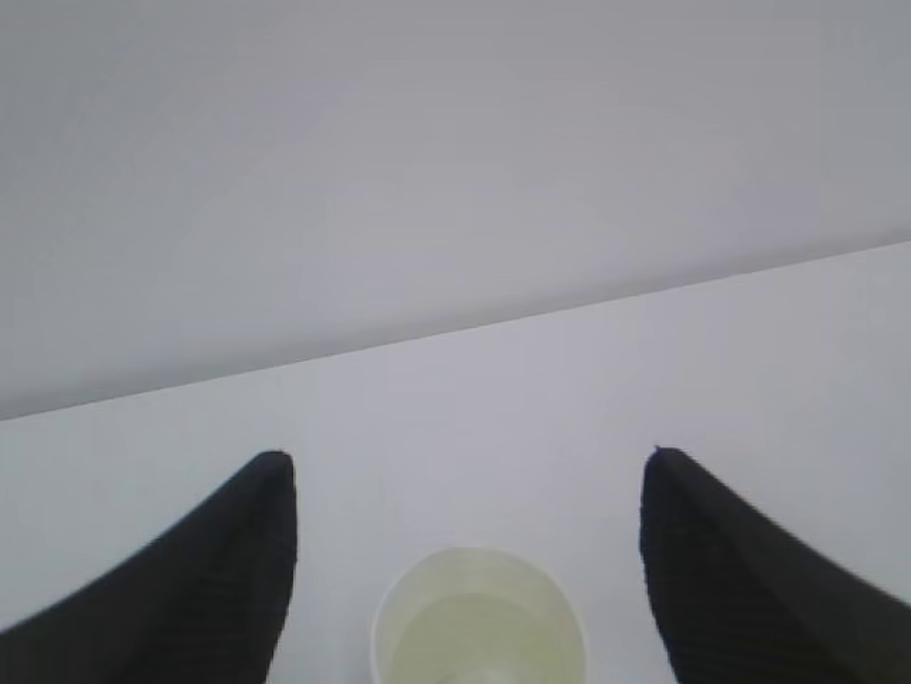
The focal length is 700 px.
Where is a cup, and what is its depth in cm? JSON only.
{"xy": [480, 617], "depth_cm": 26.3}
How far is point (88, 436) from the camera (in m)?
0.428
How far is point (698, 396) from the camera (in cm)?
43.7
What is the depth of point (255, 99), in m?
0.376
